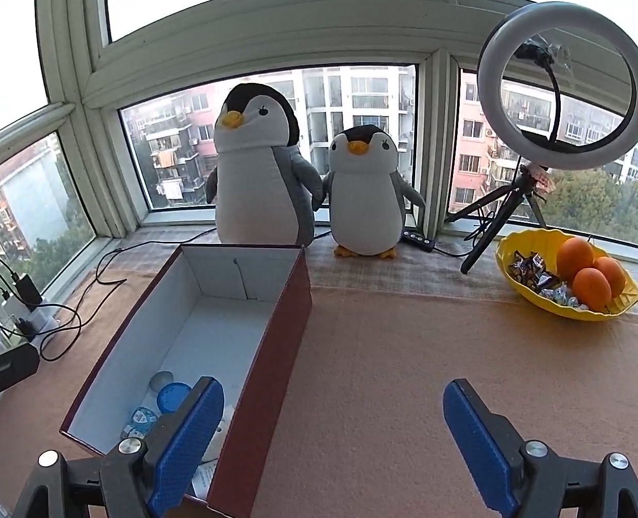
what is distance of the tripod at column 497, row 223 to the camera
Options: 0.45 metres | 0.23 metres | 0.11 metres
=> 0.45 metres
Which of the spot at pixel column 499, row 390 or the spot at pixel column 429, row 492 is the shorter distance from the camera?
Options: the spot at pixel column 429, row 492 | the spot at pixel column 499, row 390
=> the spot at pixel column 429, row 492
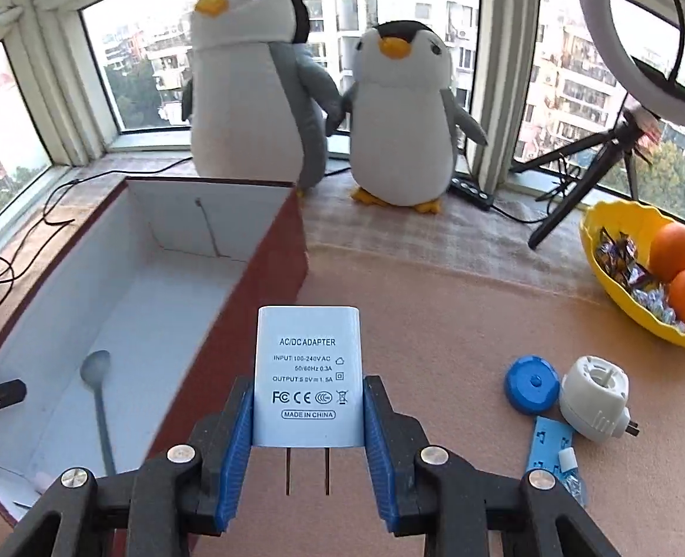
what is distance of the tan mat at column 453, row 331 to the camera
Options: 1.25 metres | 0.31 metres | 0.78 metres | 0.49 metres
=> 0.31 metres
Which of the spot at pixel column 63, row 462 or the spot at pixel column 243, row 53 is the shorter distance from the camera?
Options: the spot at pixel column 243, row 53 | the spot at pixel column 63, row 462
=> the spot at pixel column 63, row 462
